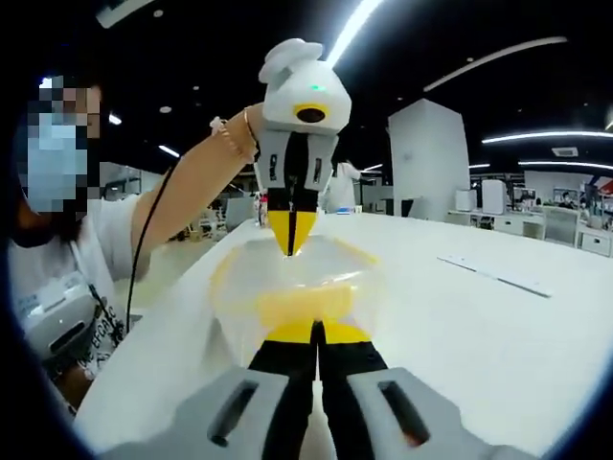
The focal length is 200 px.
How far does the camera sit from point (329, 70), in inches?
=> About 4.9 inches.
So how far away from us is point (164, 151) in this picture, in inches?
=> About 167.1 inches.
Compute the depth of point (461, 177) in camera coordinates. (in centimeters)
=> About 264.0 centimeters.
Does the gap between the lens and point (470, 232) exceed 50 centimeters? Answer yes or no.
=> Yes.
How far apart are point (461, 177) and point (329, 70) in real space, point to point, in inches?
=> About 139.4 inches.
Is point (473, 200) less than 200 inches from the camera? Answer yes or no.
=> Yes.
